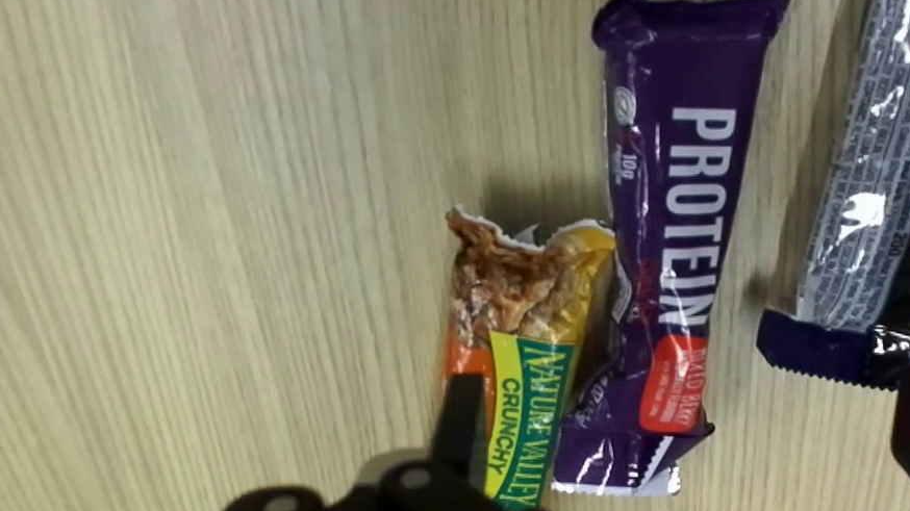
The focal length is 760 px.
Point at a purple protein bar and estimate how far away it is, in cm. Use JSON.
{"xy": [682, 47], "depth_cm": 18.2}
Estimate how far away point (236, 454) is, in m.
0.289
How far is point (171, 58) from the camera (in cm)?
22.2
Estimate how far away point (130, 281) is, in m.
0.260
